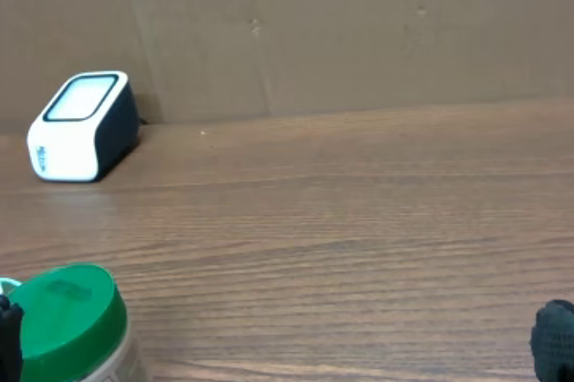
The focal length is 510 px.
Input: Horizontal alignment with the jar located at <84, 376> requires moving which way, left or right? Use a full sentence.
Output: Relative to the end effector, the jar located at <84, 376> falls on the left.
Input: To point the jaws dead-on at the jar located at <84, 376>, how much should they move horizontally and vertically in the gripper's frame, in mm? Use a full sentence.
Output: The alignment correction needed for the jar located at <84, 376> in the gripper's own frame is 99 mm left and 135 mm down.
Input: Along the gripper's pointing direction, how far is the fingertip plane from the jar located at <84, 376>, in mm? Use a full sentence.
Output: The forward offset of the jar located at <84, 376> from the gripper's fingertips along the gripper's axis is 102 mm.
